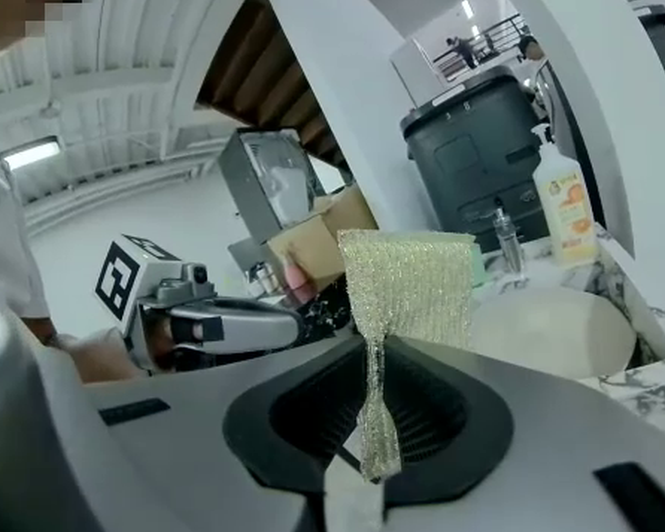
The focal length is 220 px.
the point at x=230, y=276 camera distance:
309 cm
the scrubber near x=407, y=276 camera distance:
11 cm
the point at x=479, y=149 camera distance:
64 cm
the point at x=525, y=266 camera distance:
42 cm
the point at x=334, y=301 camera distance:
91 cm
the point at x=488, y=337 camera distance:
41 cm
